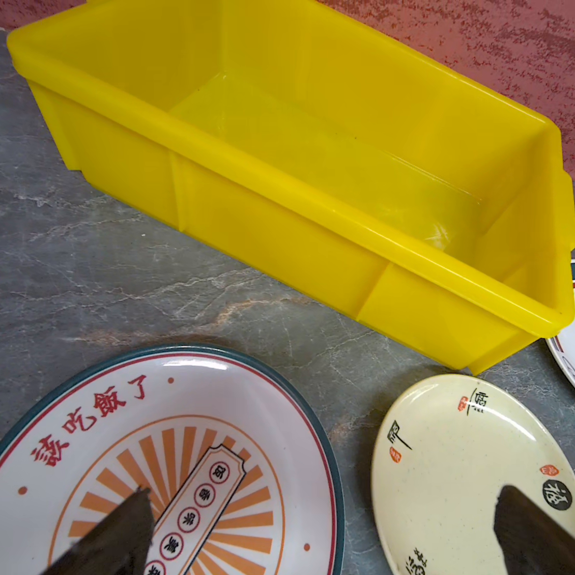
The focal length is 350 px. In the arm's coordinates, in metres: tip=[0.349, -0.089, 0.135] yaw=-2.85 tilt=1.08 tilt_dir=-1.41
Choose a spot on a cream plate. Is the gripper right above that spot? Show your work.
Cream plate: at (465, 473)
Where the gripper would land: (267, 537)
Gap right in the picture ≈ 0.133 m
Gap up in the picture ≈ 0.036 m
Picture right, in the arm's axes = (cos(yaw), sin(yaw)) = (cos(-2.85), sin(-2.85)) = (-0.958, -0.287)
Picture up, in the arm's axes = (-sin(yaw), cos(yaw)) = (0.287, -0.958)
Move = gap right · picture right + gap up · picture up = 0.133 · (-0.958, -0.287) + 0.036 · (0.287, -0.958) = (-0.117, -0.073) m
New position = tip + move = (0.349, -0.089) + (-0.117, -0.073) = (0.232, -0.162) m
Length of the move = √((-0.117)² + (-0.073)²) = 0.138 m
Lined up (within 0.02 m)? 0.138 ≥ 0.02, so no
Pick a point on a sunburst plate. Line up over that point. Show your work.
Sunburst plate: at (153, 430)
Where the gripper would land: (267, 537)
Gap right in the picture ≈ -0.070 m
Gap up in the picture ≈ 0.049 m
Picture right, in the arm's axes = (cos(yaw), sin(yaw)) = (cos(-2.85), sin(-2.85)) = (-0.958, -0.287)
Picture up, in the arm's axes = (-sin(yaw), cos(yaw)) = (0.287, -0.958)
Move = gap right · picture right + gap up · picture up = -0.070 · (-0.958, -0.287) + 0.049 · (0.287, -0.958) = (0.081, -0.027) m
New position = tip + move = (0.349, -0.089) + (0.081, -0.027) = (0.430, -0.116) m
Length of the move = √(0.081² + (-0.027)²) = 0.085 m
Lined up before the move (within 0.02 m)? 0.085 ≥ 0.02, so no
